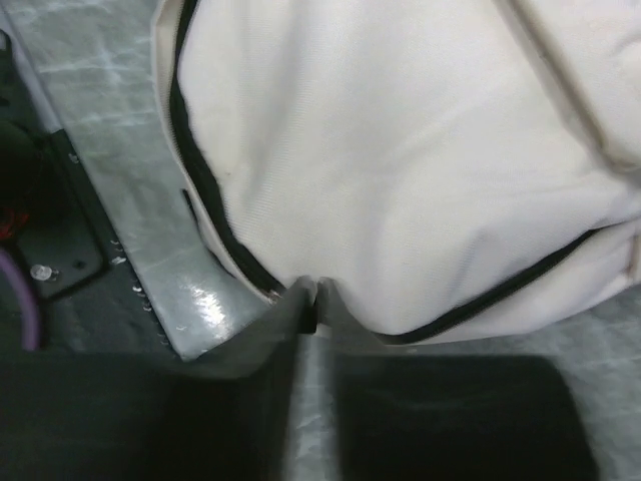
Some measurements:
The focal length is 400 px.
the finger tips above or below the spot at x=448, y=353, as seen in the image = above
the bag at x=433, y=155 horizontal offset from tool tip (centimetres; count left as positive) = -5.1
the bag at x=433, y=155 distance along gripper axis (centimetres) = 5.9
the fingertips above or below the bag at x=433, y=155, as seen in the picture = below
